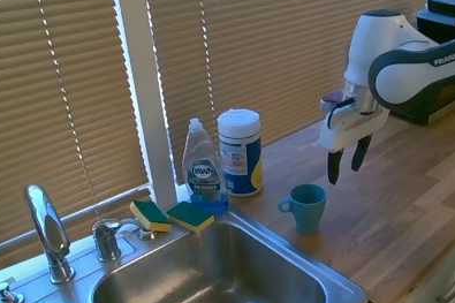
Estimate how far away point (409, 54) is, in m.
0.713
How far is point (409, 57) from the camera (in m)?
0.711
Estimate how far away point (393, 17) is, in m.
0.792
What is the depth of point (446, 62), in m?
0.687
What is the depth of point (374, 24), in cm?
79.8
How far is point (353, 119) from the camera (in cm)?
88.0
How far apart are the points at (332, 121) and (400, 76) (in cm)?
17.3
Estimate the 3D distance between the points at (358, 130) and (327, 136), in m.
0.086
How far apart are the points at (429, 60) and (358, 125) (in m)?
0.236
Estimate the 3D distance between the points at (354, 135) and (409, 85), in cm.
21.3
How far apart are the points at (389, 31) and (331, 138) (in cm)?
21.4
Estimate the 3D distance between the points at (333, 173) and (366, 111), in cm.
14.8
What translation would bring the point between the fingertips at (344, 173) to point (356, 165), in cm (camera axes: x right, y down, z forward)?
2.9, -1.7, 2.2
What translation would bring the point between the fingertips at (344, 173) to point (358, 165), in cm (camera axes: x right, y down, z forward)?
3.3, -1.7, 1.7
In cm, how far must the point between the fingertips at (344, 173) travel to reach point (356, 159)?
4.4
